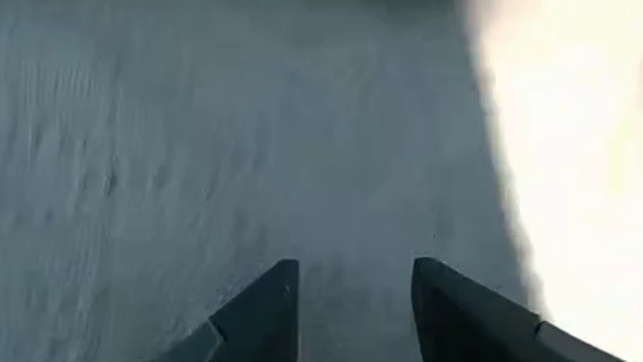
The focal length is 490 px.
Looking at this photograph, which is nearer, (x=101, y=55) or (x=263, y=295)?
(x=263, y=295)

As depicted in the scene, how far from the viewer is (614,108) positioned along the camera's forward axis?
0.173m

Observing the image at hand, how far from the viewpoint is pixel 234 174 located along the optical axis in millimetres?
128

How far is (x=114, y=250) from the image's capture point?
11.5 centimetres

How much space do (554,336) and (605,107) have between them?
0.132 meters

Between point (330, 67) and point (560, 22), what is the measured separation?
9.7cm

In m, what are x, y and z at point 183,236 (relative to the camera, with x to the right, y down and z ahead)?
(-0.034, 0.014, 0.119)

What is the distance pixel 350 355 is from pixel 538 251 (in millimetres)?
65

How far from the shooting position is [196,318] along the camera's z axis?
0.112 metres

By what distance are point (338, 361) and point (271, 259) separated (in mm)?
29

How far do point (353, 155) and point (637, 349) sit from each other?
0.096m

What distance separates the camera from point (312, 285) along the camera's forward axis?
4.75 inches

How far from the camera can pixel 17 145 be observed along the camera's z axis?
0.120 metres

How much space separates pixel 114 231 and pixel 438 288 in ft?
0.250

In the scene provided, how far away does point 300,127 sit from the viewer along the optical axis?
138mm

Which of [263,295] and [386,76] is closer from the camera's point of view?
[263,295]

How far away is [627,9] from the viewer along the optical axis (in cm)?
19.8

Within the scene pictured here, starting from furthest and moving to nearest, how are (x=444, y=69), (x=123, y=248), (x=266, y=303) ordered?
1. (x=444, y=69)
2. (x=123, y=248)
3. (x=266, y=303)

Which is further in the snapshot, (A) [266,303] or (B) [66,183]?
(B) [66,183]

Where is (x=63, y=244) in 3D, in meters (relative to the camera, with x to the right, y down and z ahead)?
(-0.060, 0.015, 0.113)

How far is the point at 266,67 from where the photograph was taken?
0.472ft

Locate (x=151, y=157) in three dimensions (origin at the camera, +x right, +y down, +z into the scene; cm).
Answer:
(-4.4, -0.6, 12.6)

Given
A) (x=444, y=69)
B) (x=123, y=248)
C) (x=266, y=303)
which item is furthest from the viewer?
(x=444, y=69)
